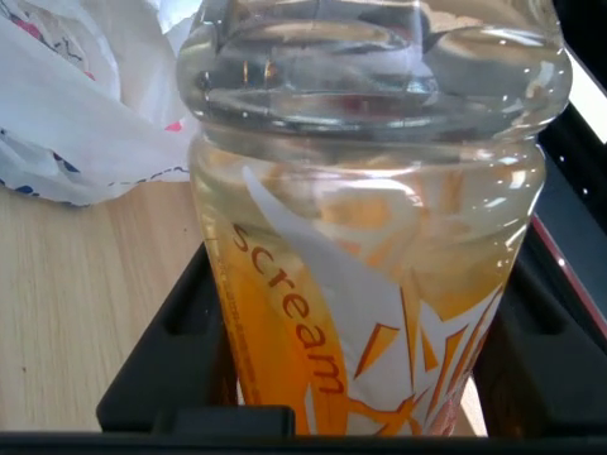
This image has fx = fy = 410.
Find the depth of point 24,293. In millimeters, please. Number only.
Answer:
184
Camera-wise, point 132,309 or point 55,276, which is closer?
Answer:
point 55,276
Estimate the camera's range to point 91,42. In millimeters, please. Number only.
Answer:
315
